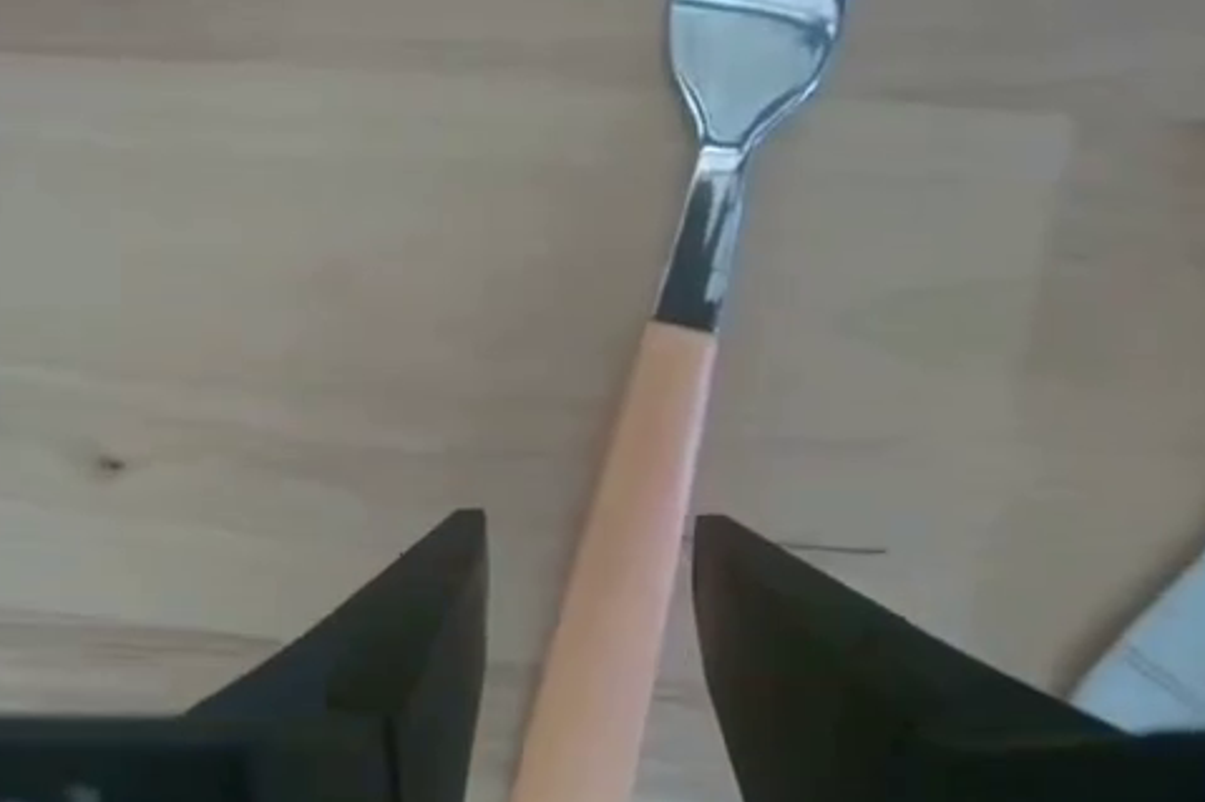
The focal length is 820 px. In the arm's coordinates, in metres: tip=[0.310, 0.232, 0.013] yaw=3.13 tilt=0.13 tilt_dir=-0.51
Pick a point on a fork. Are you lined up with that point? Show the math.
Fork: pixel (755, 1)
Where the gripper would land: (604, 474)
Gap right in the picture: about 0.019 m
Gap up in the picture: about 0.070 m
Picture right, in the arm's axes = (cos(yaw), sin(yaw)) = (cos(3.13), sin(3.13)) = (-1.000, 0.012)
Picture up, in the arm's axes = (-sin(yaw), cos(yaw)) = (-0.012, -1.000)
Move = gap right * picture right + gap up * picture up = 0.019 * (-1.000, 0.012) + 0.070 * (-0.012, -1.000) = (-0.020, -0.070) m
New position = tip + move = (0.310, 0.232) + (-0.020, -0.070) = (0.290, 0.162) m
Distance to move = sqrt((-0.020)^2 + (-0.070)^2) = 0.073 m
Lined up (within 0.02 m)? 0.073 >= 0.02, so no
